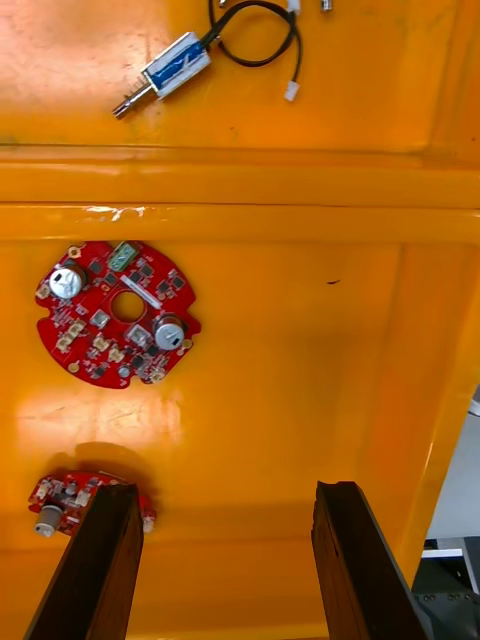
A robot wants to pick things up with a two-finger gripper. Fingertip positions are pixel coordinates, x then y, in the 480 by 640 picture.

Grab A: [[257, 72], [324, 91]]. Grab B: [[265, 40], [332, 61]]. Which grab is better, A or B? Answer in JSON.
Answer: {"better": "A", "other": "slips"}

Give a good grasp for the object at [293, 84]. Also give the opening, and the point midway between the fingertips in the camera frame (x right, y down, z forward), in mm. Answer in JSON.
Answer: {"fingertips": [[266, 73], [316, 87]], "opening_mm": 27, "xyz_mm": [31, -116, 196]}

